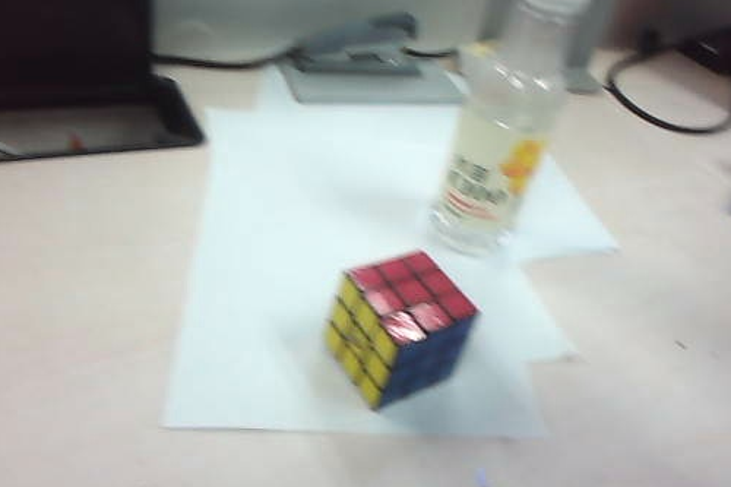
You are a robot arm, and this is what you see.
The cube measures 7.9 cm across.
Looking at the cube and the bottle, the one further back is the bottle.
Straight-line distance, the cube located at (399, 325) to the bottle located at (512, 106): 16.9 cm.
